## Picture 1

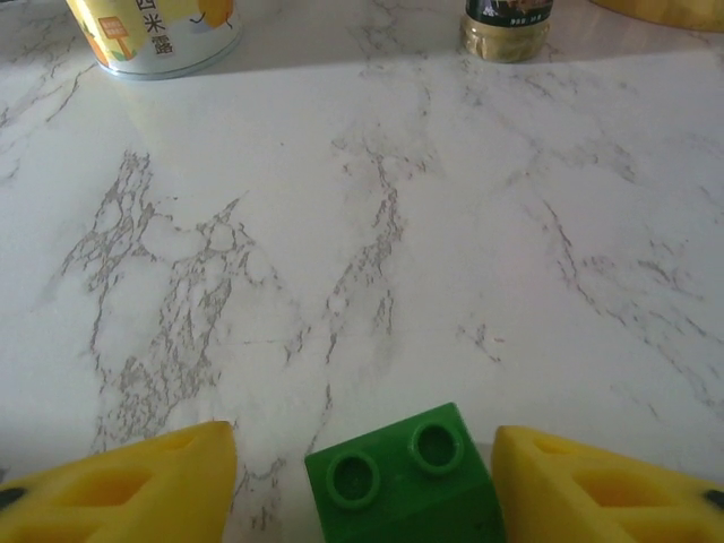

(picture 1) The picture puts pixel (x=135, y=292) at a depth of 141 millimetres.
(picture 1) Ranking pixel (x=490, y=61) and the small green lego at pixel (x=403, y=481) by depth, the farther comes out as pixel (x=490, y=61).
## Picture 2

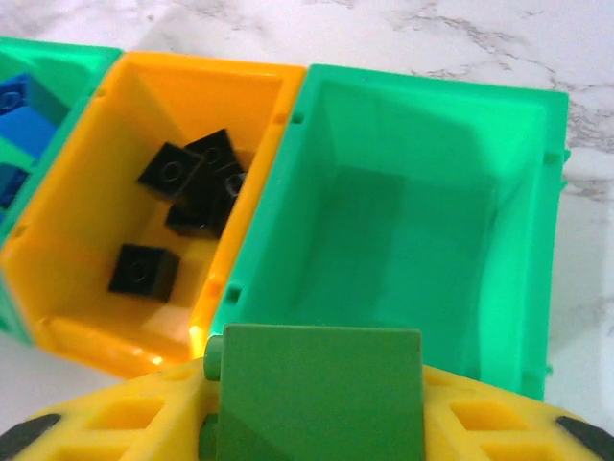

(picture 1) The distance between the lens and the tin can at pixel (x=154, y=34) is 193 millimetres.
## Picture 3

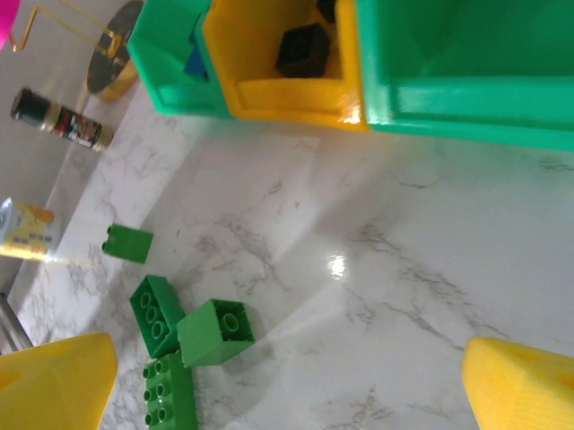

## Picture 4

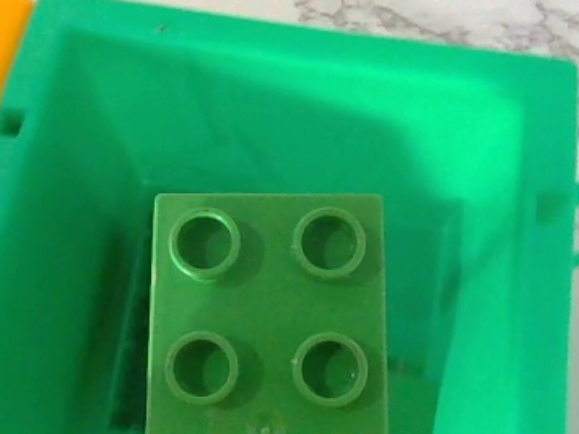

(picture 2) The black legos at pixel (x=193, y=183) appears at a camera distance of 220 millimetres.
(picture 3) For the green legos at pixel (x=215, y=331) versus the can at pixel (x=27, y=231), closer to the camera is the green legos.
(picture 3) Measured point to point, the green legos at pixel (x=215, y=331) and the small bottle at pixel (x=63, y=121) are 362 millimetres apart.
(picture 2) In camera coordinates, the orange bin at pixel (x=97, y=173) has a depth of 218 millimetres.
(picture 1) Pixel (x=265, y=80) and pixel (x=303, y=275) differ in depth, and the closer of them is pixel (x=303, y=275).
